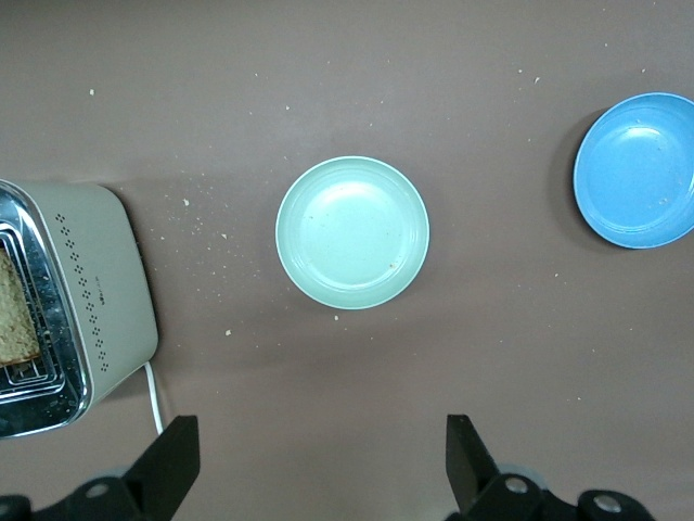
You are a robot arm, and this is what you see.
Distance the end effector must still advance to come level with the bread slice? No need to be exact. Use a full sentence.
In the gripper's forward direction, the gap from the tips to the bread slice measures 22cm.
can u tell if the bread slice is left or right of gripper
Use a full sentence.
Horizontally, the bread slice is offset from the gripper to the left.
